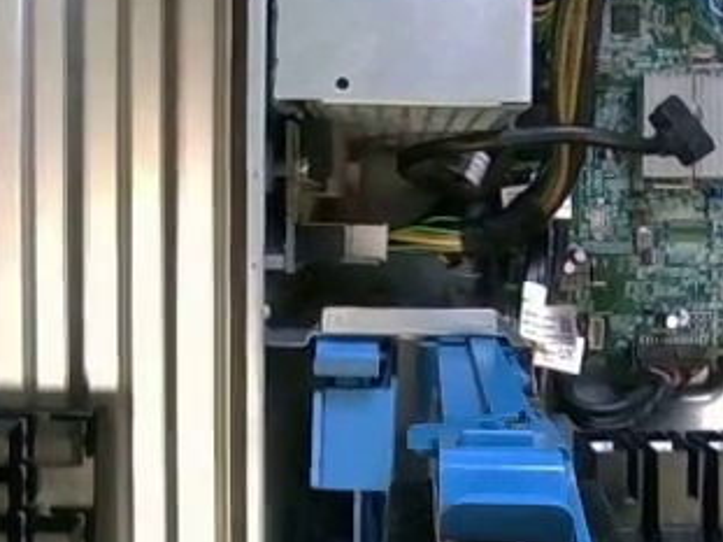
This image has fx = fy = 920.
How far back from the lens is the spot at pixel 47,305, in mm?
Approximately 397mm.
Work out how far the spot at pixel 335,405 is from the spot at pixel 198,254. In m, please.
~0.172m
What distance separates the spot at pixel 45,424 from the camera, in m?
Depth: 0.372m.
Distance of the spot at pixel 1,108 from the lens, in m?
Roughly 0.392m.
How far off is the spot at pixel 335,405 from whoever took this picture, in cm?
23.6cm.
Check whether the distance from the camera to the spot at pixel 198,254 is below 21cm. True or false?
false
